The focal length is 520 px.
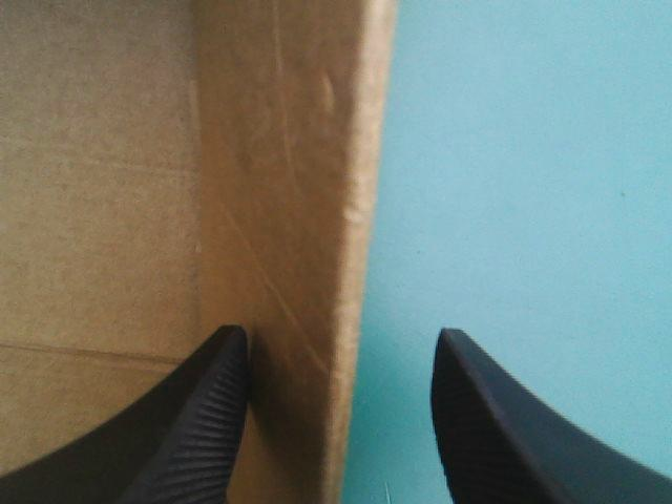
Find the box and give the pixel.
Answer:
(282,158)

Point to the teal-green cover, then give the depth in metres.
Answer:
[524,209], 0.224 metres

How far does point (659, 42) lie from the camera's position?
9.44 inches

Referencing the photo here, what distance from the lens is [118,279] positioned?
0.203 m

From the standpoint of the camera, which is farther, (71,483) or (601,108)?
(601,108)

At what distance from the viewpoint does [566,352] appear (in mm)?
211

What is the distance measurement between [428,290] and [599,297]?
2.74 inches

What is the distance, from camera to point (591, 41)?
240mm

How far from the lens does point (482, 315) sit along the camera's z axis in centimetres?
21.5

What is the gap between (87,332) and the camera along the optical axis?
20.3 centimetres

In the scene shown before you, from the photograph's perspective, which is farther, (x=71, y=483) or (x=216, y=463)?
(x=216, y=463)

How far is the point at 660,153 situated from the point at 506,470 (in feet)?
0.670

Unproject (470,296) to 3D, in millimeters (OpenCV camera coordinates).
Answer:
(57, 29, 216)

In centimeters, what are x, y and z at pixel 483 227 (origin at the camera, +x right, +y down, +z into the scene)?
(6.4, 0.0, 22.3)

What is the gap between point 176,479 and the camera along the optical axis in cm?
7.3

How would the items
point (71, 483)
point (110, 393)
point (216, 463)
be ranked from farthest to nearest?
point (110, 393), point (216, 463), point (71, 483)

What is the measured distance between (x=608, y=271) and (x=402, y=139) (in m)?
0.103

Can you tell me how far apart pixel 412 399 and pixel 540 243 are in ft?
0.278

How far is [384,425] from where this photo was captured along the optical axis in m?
0.206
